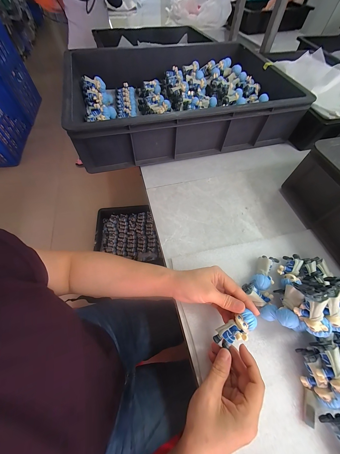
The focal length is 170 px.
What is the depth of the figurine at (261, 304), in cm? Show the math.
Edges: (249, 282), (275, 319)
True size ≈ 7.5 cm
Size in the image = √((275 - 249)² + (319 - 282)²) = 45 px
Distance = focal length · true size / size in the image = 170 · 7.5 / 45 = 28.3 cm
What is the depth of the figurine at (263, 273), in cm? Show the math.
Edges: (270, 257), (260, 291)
True size ≈ 6.3 cm
Size in the image = √((270 - 260)² + (291 - 257)²) = 35 px
Distance = focal length · true size / size in the image = 170 · 6.3 / 35 = 30.6 cm
